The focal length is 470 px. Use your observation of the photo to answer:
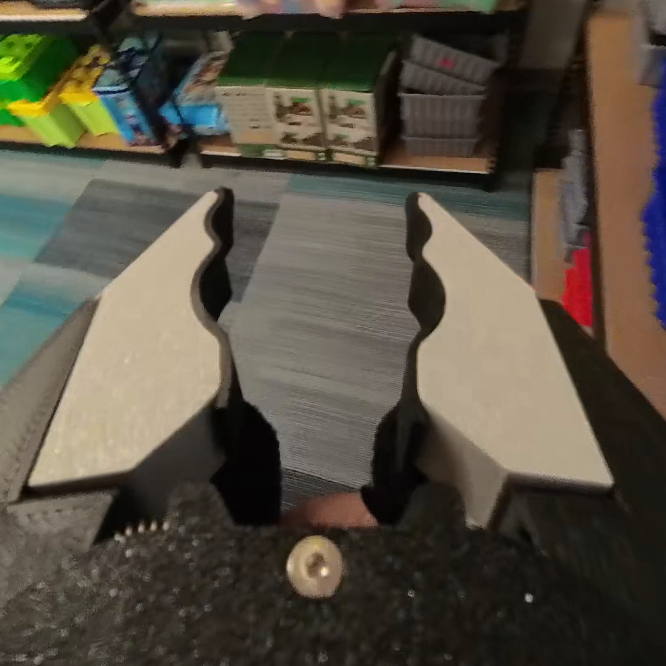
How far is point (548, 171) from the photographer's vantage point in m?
1.592

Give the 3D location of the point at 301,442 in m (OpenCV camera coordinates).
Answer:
(-0.092, 0.291, 1.422)

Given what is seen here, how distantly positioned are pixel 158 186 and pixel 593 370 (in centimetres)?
211.8

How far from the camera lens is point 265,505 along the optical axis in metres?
0.545

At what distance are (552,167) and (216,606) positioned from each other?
6.114 feet

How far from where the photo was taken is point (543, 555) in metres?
0.057

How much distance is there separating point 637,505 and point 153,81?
2.175 metres

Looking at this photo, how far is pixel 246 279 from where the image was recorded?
1676mm

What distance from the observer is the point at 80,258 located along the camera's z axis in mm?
1806

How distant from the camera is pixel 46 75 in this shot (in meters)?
1.738

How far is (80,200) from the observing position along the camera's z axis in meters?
1.950

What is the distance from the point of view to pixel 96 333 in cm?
8.5

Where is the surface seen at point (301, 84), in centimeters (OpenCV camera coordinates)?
(-10.7, -84.6, 144.9)

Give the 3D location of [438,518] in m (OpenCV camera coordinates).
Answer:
(0.013, 0.021, 0.062)

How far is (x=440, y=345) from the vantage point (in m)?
0.084
